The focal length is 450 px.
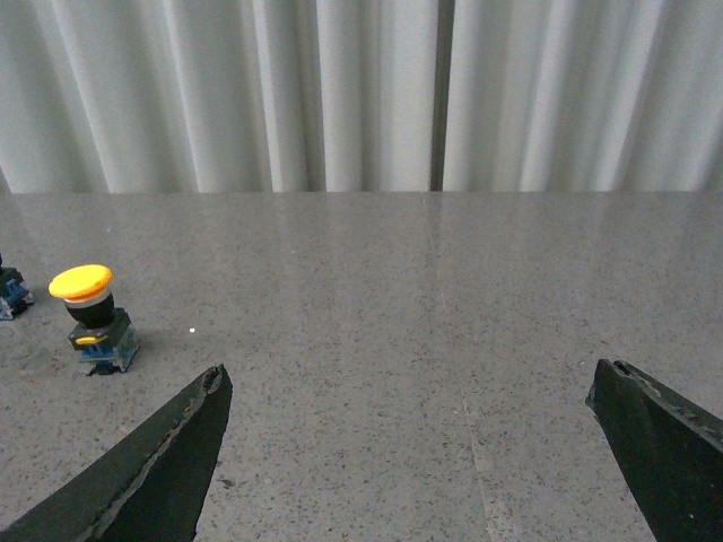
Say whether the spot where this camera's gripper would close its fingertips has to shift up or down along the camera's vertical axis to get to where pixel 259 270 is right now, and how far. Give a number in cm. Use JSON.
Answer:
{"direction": "up", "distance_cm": 2.9}

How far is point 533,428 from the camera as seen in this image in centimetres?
29.2

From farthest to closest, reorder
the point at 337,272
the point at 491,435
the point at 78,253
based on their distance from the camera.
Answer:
the point at 78,253 → the point at 337,272 → the point at 491,435

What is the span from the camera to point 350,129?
65.5 centimetres

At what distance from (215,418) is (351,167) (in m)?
0.626

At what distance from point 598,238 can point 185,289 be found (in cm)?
47.2

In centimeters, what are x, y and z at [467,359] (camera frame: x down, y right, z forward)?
(6.5, 8.2, 35.2)

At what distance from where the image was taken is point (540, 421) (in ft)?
0.974

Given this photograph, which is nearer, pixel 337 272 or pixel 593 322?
pixel 593 322

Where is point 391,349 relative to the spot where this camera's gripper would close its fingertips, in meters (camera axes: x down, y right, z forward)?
(0.036, 0.016, 0.262)

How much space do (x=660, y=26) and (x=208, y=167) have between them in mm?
648

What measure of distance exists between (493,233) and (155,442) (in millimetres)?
526

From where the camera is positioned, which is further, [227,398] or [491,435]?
[491,435]

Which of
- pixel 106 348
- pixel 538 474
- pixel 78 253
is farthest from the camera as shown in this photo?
pixel 78 253

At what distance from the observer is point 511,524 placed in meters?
0.238

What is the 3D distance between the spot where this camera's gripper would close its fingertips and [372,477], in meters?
0.189

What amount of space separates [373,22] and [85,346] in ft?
1.716

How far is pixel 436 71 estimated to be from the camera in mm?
628

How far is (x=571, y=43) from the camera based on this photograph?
0.585 metres

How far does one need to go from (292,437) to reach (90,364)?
17.4 cm

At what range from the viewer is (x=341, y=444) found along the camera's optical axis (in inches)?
11.16

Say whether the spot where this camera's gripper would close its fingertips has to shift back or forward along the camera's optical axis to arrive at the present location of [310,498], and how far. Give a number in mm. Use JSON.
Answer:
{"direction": "forward", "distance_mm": 152}

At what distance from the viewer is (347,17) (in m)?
0.580

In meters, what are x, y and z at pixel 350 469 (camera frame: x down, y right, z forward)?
(0.115, -0.007, 0.268)

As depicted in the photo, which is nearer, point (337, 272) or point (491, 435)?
point (491, 435)

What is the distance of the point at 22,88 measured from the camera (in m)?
0.649

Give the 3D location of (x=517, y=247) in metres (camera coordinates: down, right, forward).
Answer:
(-0.033, 0.180, 0.517)
